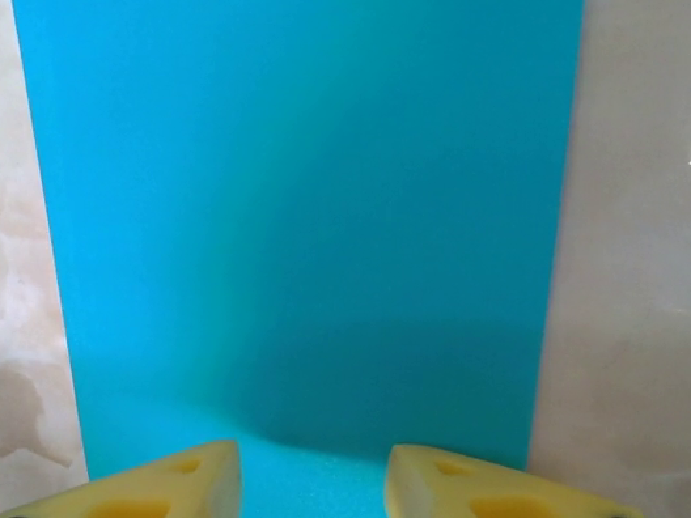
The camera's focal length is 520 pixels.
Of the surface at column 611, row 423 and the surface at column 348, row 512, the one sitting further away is the surface at column 348, row 512.
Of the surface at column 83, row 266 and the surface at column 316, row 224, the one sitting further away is the surface at column 83, row 266.
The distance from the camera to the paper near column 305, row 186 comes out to 8 cm.
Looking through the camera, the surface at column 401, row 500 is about 9 cm away.
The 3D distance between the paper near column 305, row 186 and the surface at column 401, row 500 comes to 6 cm.
